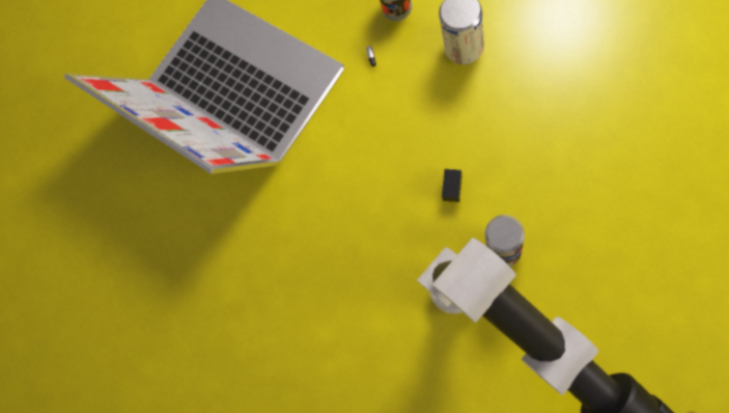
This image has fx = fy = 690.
**Need depth of the block at (451,185) from the camera.**
41.7 inches

**how far between the can at (505,238) and the block at (451,185)**
6.6 inches

**How far is the spot at (119,94) from the spot at (256,67)?**
9.2 inches

